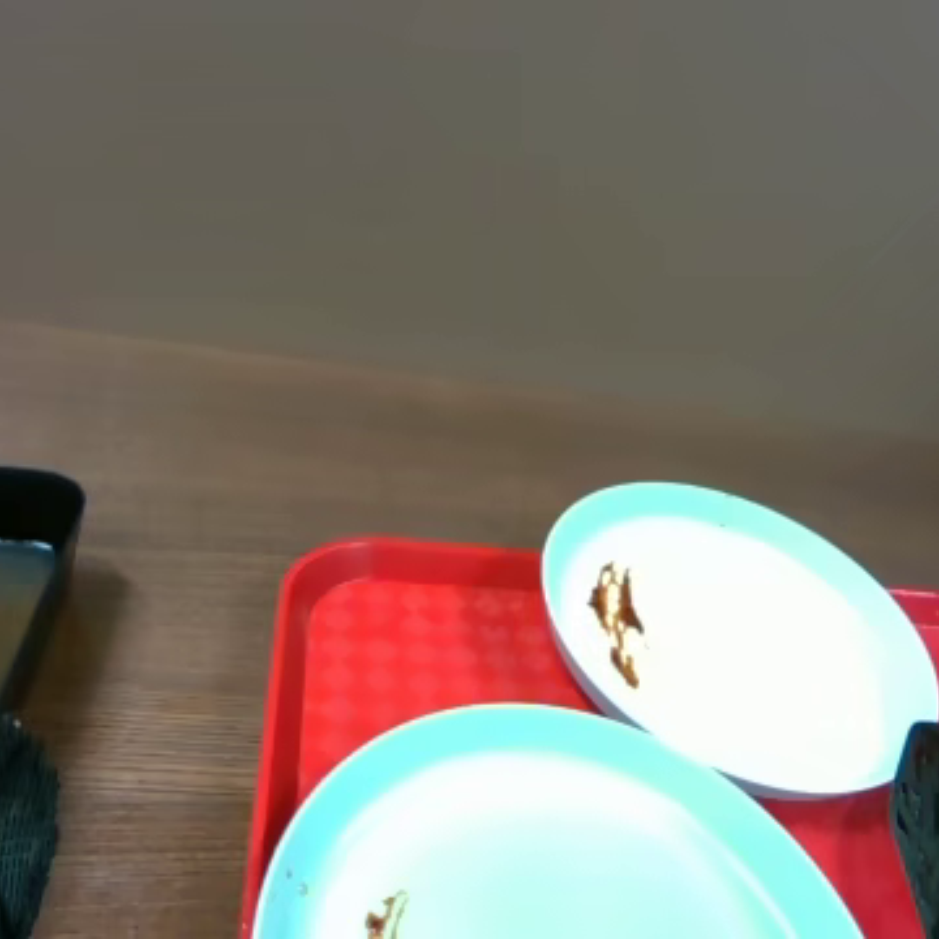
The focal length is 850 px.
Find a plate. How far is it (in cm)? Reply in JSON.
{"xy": [515, 820], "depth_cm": 29.2}
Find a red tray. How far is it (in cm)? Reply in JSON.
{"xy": [410, 616], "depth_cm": 37.9}
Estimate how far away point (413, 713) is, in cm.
33.0
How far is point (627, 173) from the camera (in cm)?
56.8
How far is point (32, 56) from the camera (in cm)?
48.8
